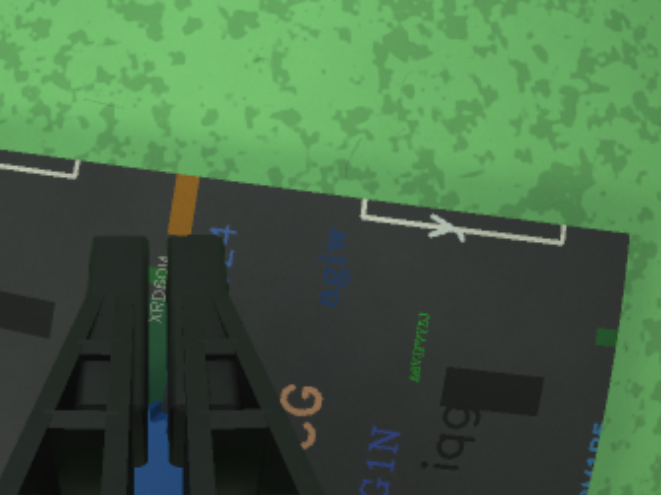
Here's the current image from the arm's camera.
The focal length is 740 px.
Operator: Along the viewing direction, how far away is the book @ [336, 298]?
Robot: roughly 16.2 cm
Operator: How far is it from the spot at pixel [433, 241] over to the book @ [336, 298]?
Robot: roughly 2.4 cm
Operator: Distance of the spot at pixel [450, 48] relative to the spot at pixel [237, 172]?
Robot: roughly 6.0 cm
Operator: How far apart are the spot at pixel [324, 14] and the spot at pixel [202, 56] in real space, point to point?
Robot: roughly 3.2 cm
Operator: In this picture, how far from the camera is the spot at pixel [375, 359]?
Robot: roughly 16.1 cm
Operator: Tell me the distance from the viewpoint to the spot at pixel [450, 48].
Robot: roughly 17.5 cm
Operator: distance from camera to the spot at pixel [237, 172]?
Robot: roughly 17.3 cm
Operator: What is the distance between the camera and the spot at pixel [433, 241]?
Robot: roughly 16.2 cm
